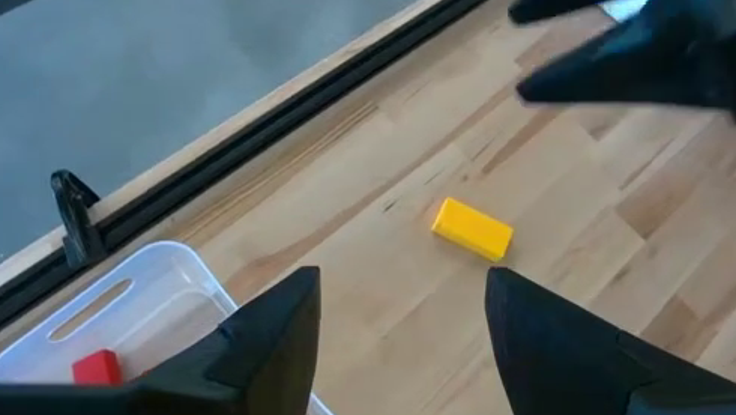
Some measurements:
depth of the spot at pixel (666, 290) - 41 cm.
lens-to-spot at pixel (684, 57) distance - 17 cm.
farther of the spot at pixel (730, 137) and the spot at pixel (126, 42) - The spot at pixel (126, 42).
